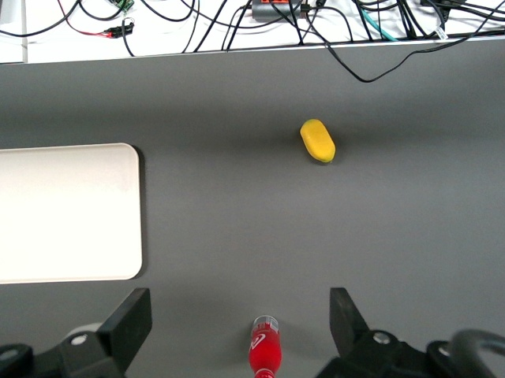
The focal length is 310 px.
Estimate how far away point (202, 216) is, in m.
0.595
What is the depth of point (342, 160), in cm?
59.1
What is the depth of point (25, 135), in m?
0.611
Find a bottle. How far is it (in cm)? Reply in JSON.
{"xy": [265, 353], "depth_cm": 45.9}
